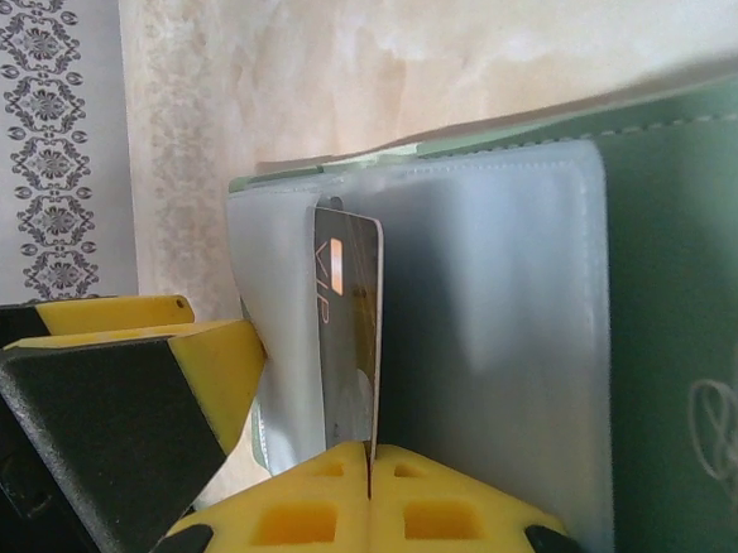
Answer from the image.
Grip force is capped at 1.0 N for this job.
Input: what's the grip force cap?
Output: 1.0 N
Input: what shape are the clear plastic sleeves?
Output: rectangular with rounded corners
Input: How far apart, point to point, are the open holder at [680, 265] and the black card at [348, 340] (millimeters)?
Output: Approximately 73 mm.
Input: Camera-to-surface at [206, 275] range (millimeters)?
Output: Approximately 260 mm.
Input: What's the 3D distance the surface at [346, 475] to the surface at [206, 275] (millimeters)?
Output: Approximately 202 mm.
Input: Next: the open holder at [680, 265] or the black card at [348, 340], which is closer to the camera?
Output: The open holder.
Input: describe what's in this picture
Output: Yellow gripper fingers pinch a dark VIP card at the clear sleeves of an open green holder, lying on a beige surface with a grey patterned border.
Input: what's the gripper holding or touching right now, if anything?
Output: a dark VIP card
